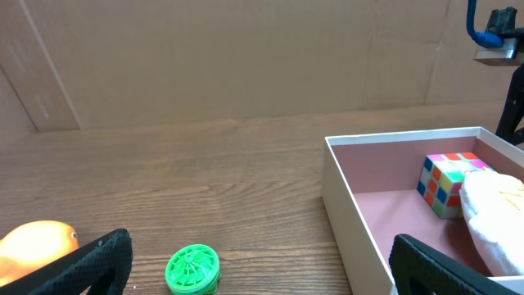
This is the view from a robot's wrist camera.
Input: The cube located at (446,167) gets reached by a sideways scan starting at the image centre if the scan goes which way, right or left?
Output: right
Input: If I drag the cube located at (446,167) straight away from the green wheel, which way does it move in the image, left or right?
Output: right
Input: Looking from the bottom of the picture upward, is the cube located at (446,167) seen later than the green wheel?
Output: yes
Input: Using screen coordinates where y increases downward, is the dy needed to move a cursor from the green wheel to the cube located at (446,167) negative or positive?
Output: negative
